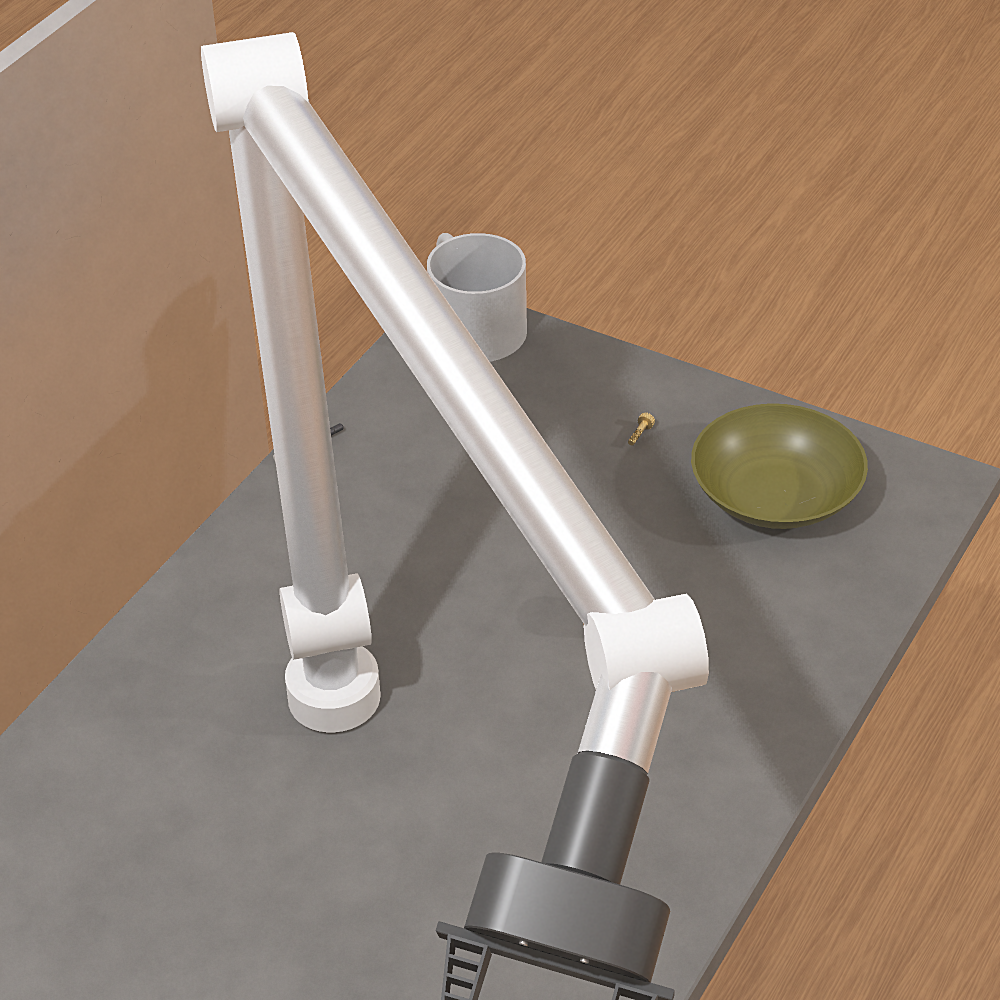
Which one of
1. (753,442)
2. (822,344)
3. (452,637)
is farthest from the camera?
(822,344)

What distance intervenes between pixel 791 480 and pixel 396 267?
2.060 ft

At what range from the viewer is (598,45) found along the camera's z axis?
3.83 metres

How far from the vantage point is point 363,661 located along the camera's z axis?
1.68 metres

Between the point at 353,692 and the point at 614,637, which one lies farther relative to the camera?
the point at 353,692

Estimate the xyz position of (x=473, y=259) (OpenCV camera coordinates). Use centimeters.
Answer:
(-2.4, -21.9, 200.9)

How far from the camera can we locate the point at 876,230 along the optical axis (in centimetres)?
342.5

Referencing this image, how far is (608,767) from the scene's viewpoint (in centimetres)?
121.6

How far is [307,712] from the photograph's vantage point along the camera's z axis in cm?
165.6

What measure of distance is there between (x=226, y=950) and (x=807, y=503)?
2.041 ft

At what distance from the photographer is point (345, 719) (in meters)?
1.66

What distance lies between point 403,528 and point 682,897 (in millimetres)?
431

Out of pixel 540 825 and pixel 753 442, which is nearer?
pixel 540 825

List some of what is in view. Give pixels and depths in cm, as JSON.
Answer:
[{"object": "bowl", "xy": [779, 465], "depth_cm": 186.9}, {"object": "bolt", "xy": [643, 425], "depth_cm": 190.2}]

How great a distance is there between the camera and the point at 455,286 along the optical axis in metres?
2.02

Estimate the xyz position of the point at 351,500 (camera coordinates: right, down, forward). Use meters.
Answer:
(-0.125, 0.000, 1.856)

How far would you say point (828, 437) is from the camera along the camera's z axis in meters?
1.86

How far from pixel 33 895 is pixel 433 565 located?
0.43m
